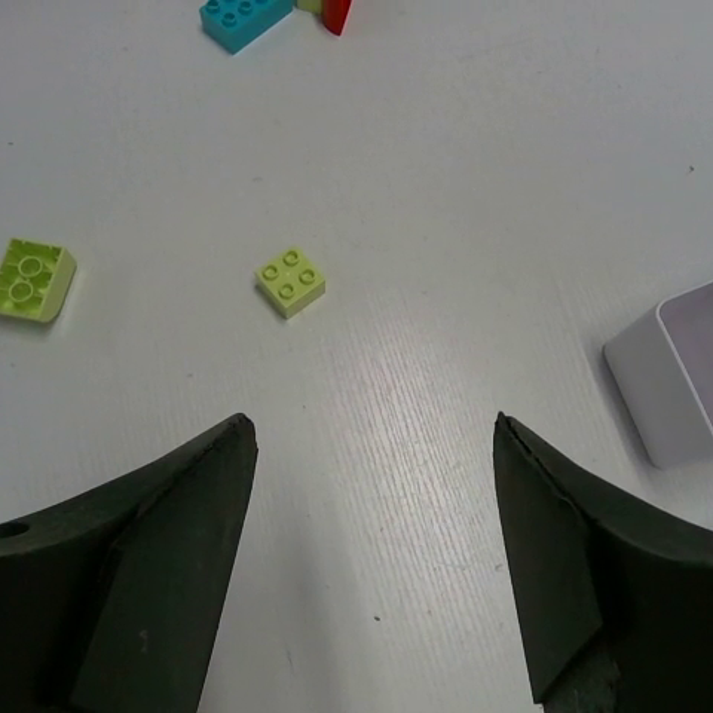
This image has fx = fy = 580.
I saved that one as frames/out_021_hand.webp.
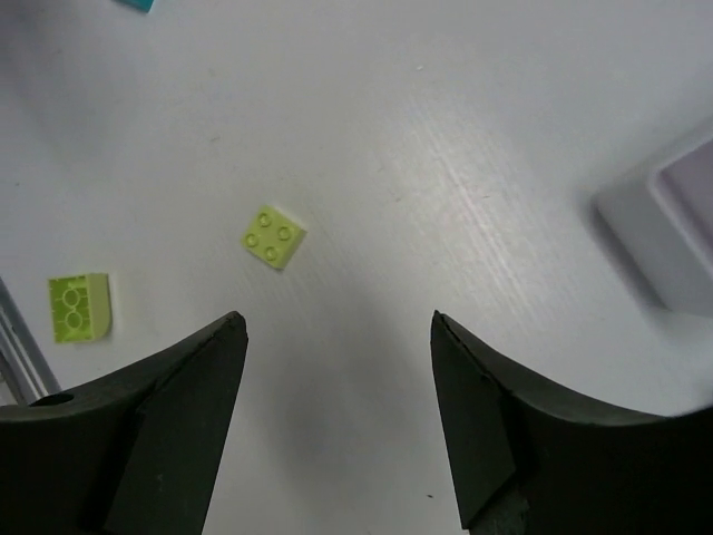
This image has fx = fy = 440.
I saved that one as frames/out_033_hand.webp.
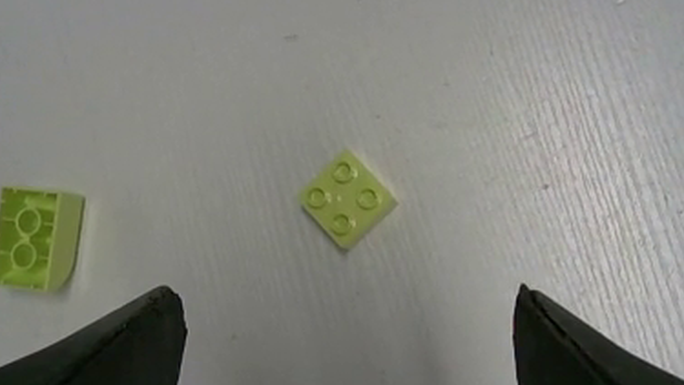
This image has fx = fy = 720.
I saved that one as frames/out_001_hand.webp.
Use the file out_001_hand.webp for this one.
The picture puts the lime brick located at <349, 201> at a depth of 31.3 cm.
